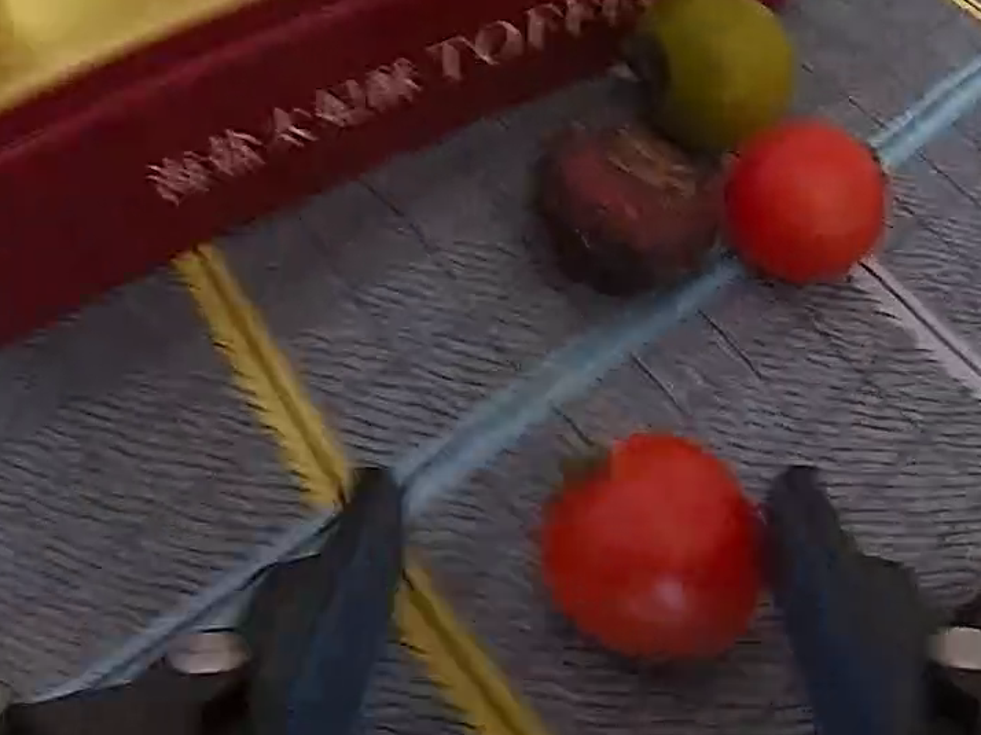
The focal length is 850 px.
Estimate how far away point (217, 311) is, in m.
0.155
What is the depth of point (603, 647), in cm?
12.1
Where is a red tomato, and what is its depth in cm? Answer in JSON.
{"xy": [650, 550], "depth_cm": 10.7}
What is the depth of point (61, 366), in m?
0.145
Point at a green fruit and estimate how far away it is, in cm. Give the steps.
Pixel: (711, 54)
Opposite edges: (647, 103), (778, 19)
Size in pixels = √((778 - 647)² + (103 - 19)²) = 156 px
True size ≈ 3.3 cm
Depth = focal length · true size / size in pixels = 850 · 3.3 / 156 = 18.0 cm
